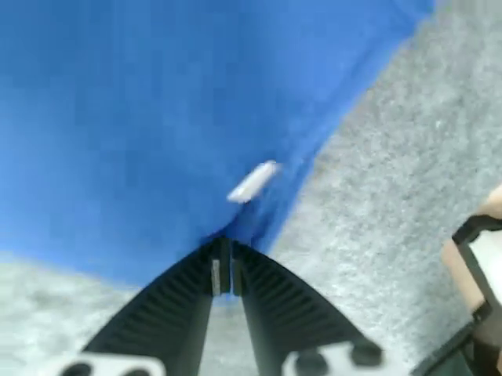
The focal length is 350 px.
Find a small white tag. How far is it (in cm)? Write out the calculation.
Pixel: (255, 182)
Edges: (235, 202), (275, 161)
Apparent size = √((275 − 235)² + (202 − 161)²) = 57 px
Actual size ≈ 2.3 cm
Distance = focal length × actual size ÷ apparent size = 350 × 2.3 ÷ 57 = 14.1 cm
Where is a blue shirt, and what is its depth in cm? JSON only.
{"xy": [158, 117], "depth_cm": 12.8}
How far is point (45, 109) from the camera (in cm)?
12.5
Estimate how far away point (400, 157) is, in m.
0.141
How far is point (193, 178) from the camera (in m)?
0.134
